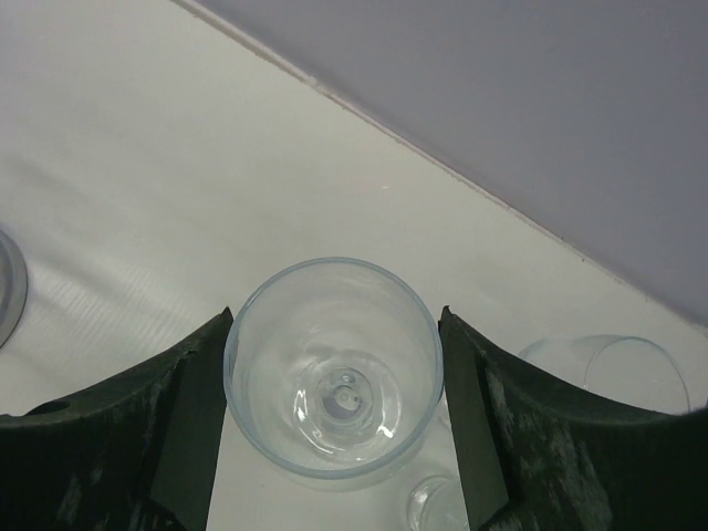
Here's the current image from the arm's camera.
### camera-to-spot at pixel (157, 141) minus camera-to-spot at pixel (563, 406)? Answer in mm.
336 millimeters.

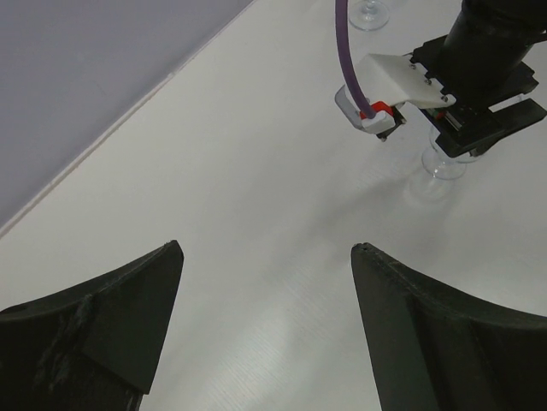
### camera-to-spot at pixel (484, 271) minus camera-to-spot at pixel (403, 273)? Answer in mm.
313 millimeters.

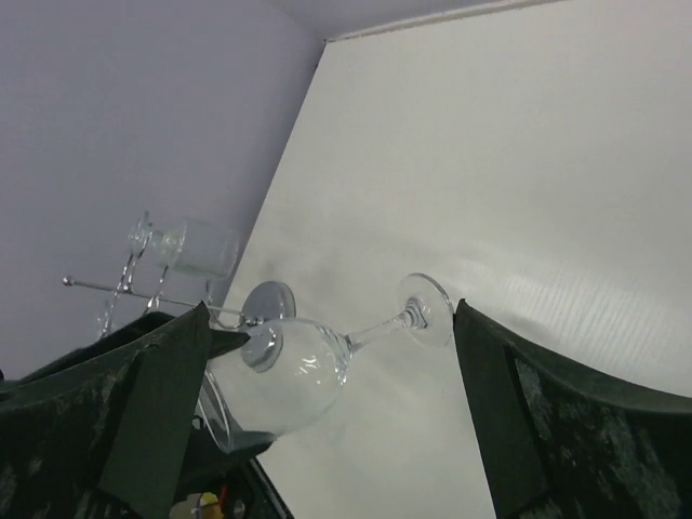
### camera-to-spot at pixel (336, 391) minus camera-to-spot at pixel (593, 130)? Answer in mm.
-97 millimeters.

